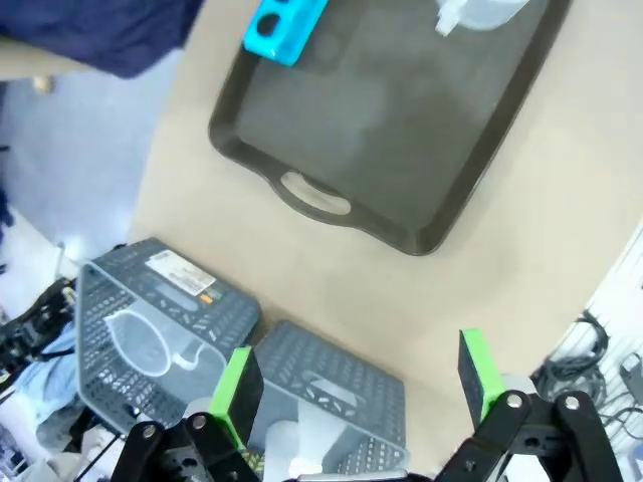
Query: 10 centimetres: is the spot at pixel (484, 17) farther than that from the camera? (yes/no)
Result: Yes.
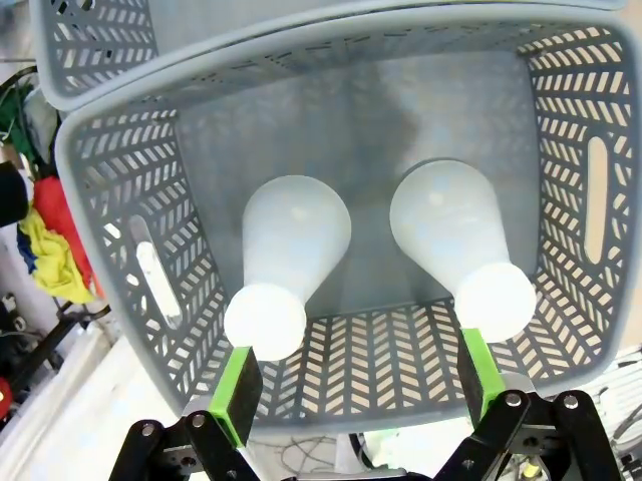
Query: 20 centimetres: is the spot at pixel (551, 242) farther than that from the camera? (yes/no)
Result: Yes.
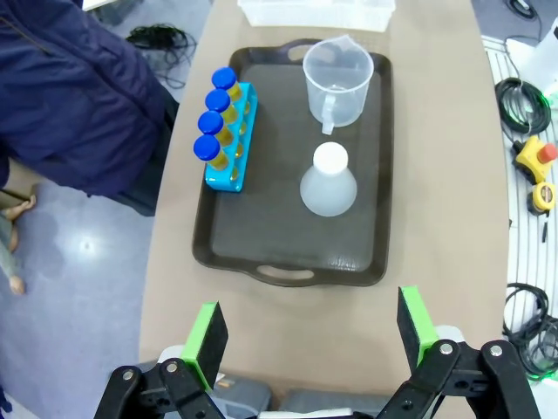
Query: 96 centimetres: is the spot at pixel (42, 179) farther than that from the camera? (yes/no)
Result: Yes.
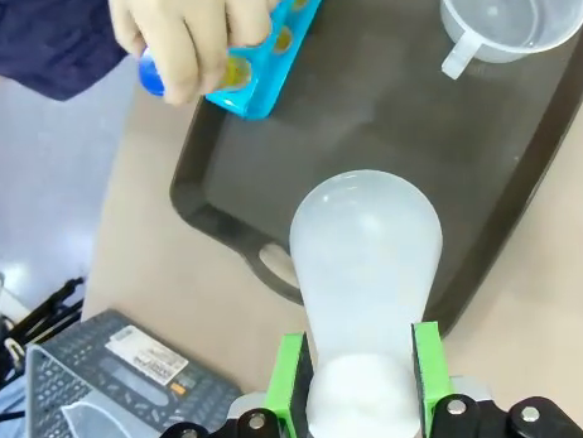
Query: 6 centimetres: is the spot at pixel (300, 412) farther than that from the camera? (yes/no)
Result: Yes.
